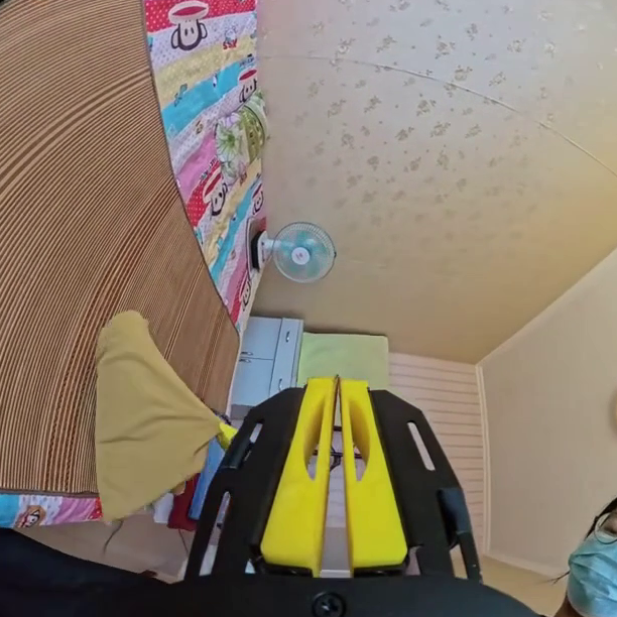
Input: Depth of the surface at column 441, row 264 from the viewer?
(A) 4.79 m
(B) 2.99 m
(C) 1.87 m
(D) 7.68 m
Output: C
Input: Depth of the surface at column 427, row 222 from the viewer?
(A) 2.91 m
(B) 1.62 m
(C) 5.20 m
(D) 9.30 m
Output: B
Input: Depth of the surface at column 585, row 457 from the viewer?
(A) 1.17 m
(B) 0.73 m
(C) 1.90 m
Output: A
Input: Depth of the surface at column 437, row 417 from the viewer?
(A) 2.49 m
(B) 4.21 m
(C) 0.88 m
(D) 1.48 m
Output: A
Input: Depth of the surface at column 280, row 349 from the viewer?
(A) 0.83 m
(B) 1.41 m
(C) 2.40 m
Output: C
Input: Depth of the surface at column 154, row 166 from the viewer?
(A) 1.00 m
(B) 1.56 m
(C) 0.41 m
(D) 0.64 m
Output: D
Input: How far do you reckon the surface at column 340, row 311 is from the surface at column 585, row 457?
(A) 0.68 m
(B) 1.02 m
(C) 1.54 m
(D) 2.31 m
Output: D
